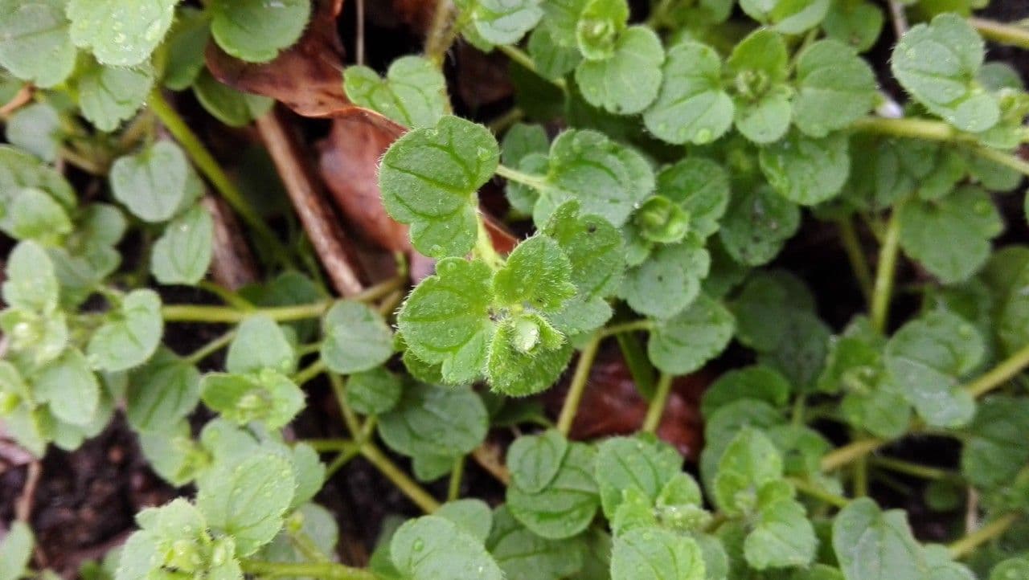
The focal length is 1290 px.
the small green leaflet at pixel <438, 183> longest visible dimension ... 1.1 centimeters
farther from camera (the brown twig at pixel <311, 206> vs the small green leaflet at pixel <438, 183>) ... the brown twig
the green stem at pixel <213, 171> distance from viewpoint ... 12.1 centimeters
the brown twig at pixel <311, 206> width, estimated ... 0.3 centimeters
